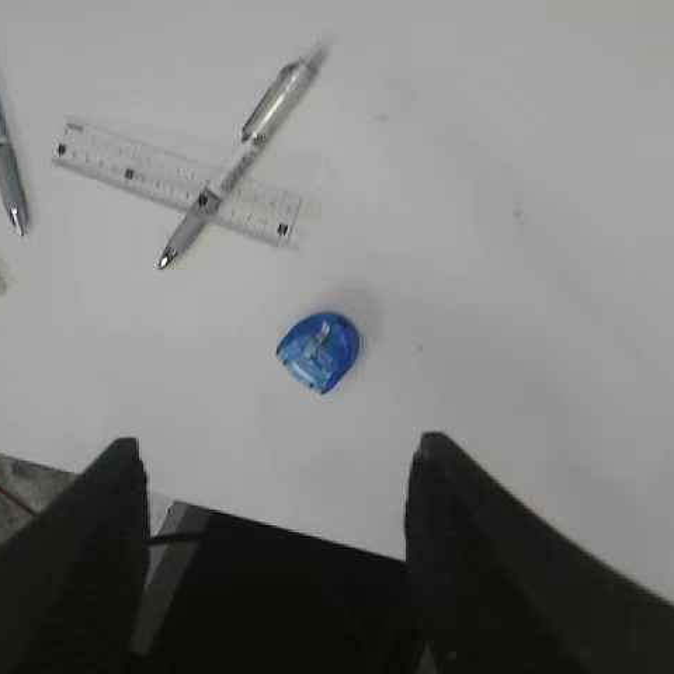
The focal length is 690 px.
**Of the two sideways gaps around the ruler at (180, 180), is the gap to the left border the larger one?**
no

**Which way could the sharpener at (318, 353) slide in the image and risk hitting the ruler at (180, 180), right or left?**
left

